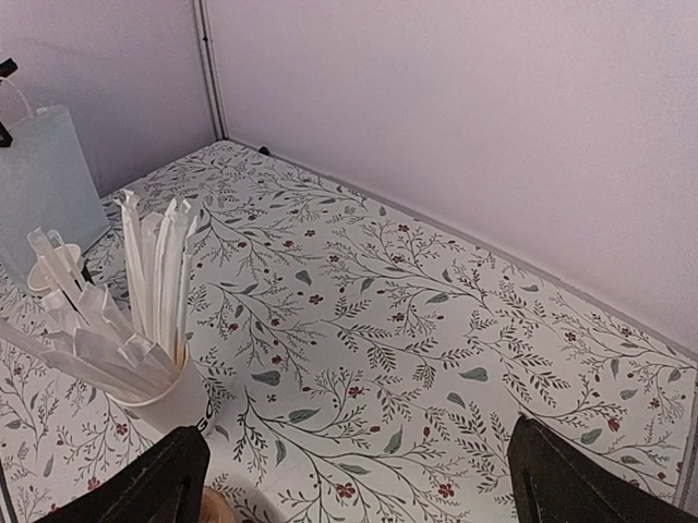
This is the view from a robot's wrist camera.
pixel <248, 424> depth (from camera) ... 0.341m
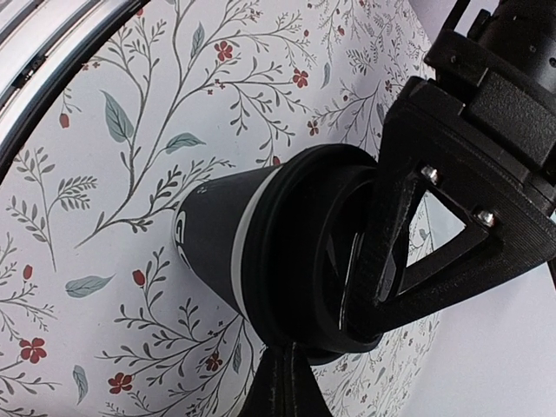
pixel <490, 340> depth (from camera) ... 0.469m
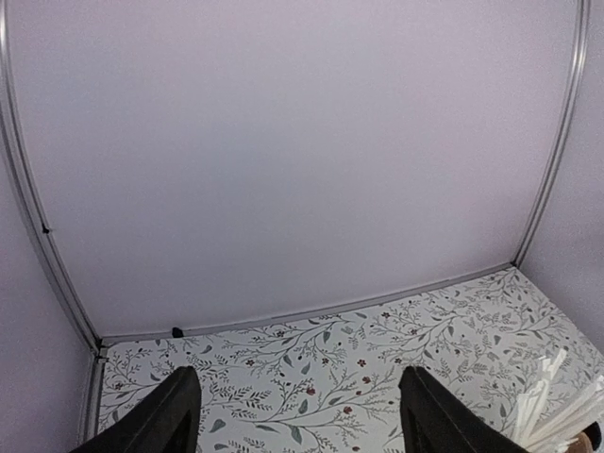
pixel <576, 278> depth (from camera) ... 0.656m
